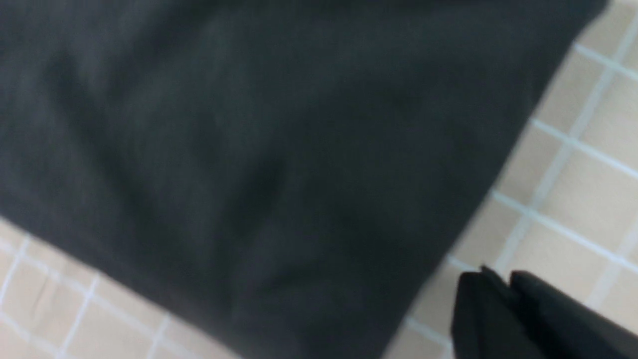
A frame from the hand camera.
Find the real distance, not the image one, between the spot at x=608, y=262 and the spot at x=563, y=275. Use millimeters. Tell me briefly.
Just about 21 mm.
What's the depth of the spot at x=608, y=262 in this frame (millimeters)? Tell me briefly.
Depth: 217 mm.
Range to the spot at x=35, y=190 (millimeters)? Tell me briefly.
240 mm, roughly.
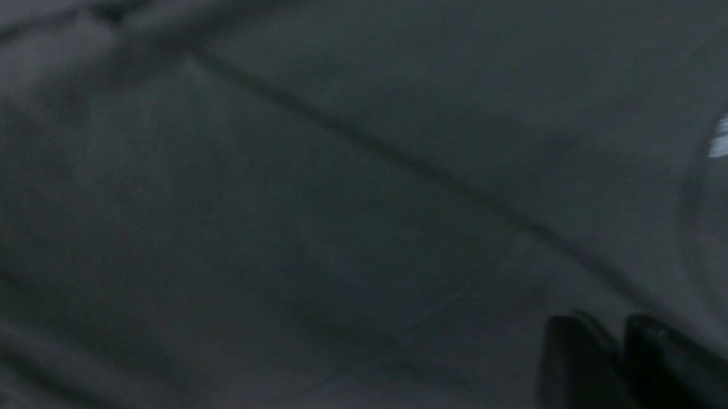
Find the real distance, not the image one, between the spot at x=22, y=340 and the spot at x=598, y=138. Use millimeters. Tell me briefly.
Just about 278 mm.
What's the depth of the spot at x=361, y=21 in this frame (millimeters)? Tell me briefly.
Depth: 231 mm.
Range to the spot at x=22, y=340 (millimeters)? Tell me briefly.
278 mm, roughly.
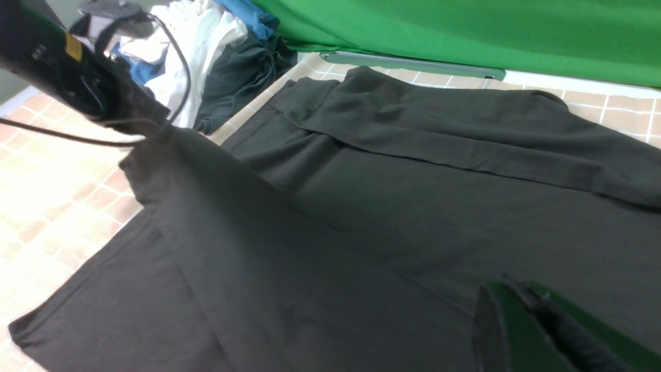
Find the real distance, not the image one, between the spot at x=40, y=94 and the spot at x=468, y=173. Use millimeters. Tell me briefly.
Just about 778 mm.
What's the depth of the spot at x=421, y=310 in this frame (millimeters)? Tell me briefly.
Depth: 413 mm.
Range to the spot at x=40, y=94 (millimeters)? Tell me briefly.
856 mm, roughly.
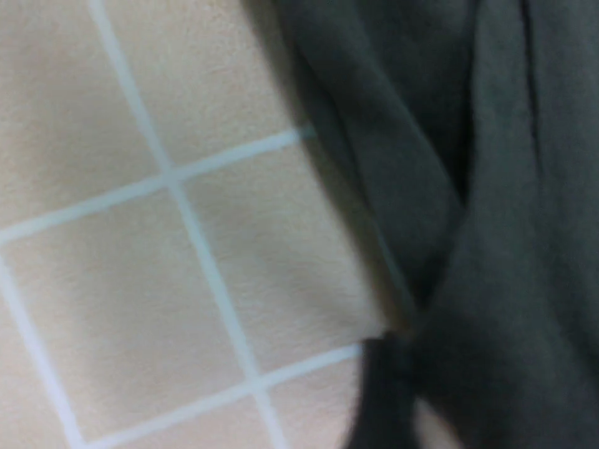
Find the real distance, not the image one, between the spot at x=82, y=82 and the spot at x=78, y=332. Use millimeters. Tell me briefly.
Just about 50 mm.
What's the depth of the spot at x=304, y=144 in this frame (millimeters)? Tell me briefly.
Depth: 115 mm.
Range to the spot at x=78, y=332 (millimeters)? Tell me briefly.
115 mm, roughly.
